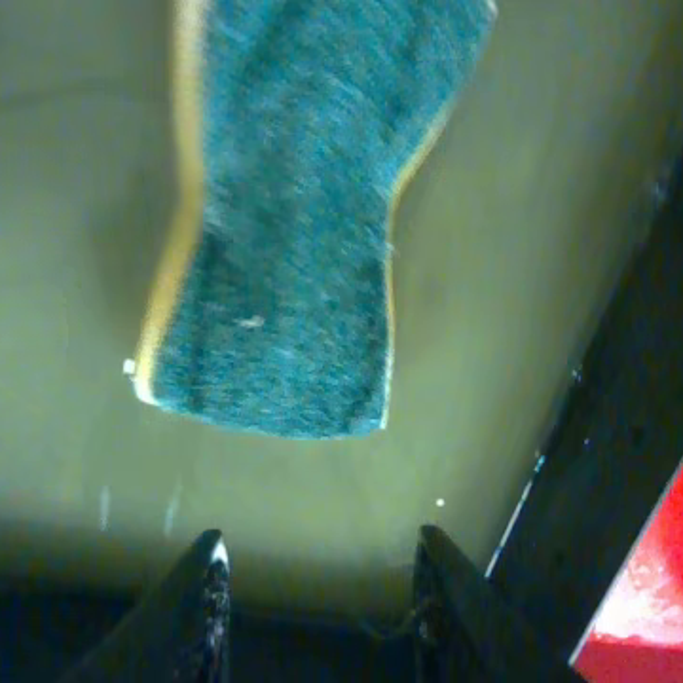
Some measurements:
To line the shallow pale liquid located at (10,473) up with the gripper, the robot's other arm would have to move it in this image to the right.
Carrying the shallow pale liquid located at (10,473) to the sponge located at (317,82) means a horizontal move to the right in the frame.
